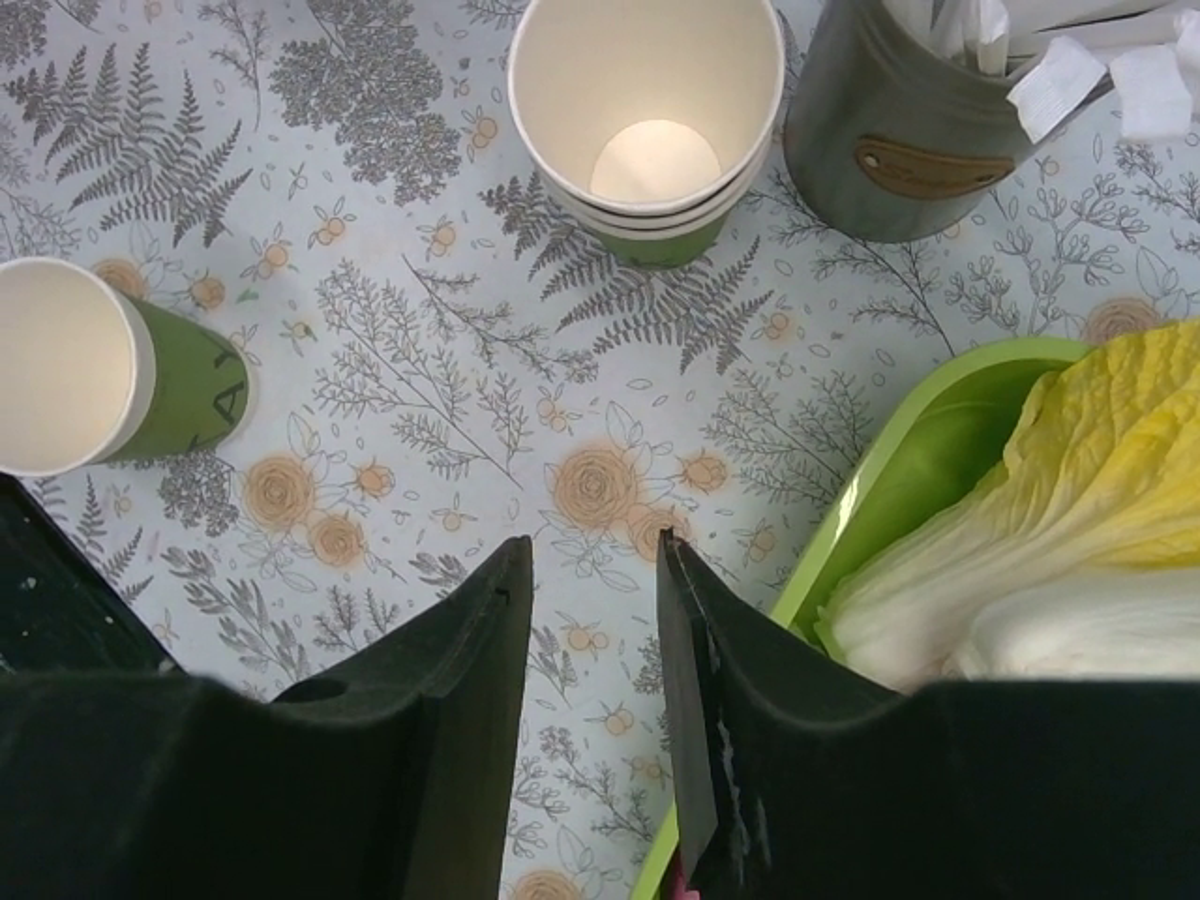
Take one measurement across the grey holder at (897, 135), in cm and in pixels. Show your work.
Physical span ≈ 9.0 cm
Edge pixels: (801, 79), (985, 192)
Span in the image = √((985 − 801)² + (192 − 79)²) = 216 px
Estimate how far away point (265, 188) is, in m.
0.40
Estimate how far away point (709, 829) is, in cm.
7.8
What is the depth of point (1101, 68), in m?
0.16
